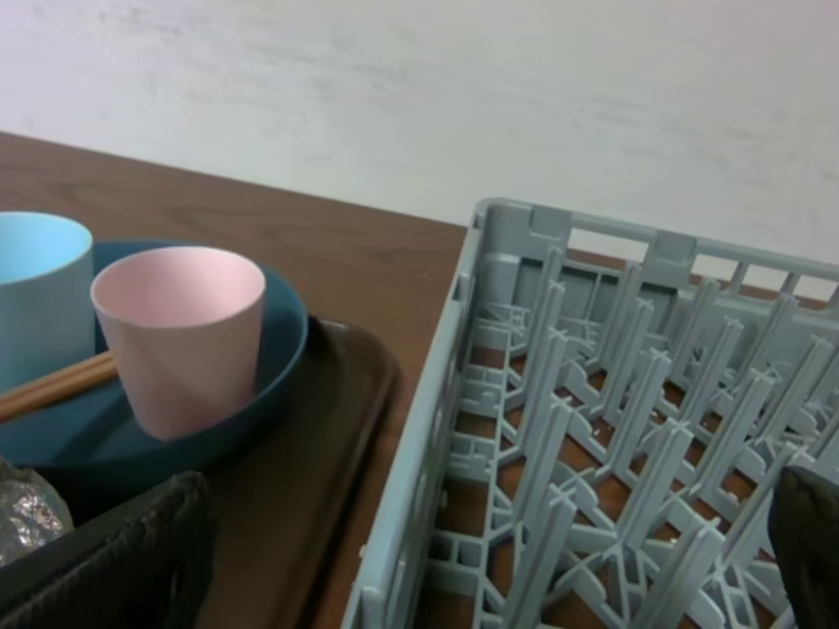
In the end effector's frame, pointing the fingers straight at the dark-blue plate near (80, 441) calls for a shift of 20 cm to the left and 11 cm down.
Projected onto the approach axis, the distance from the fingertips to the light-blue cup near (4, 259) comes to 21 cm.
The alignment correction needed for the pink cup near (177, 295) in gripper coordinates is 16 cm to the left and 5 cm down.
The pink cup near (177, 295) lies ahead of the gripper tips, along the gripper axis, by 21 cm.
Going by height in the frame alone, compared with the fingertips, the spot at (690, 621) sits lower.
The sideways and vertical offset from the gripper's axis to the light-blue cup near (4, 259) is 25 cm to the left and 3 cm down.
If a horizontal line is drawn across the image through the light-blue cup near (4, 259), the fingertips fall below it.
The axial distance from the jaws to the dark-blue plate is 16 cm.
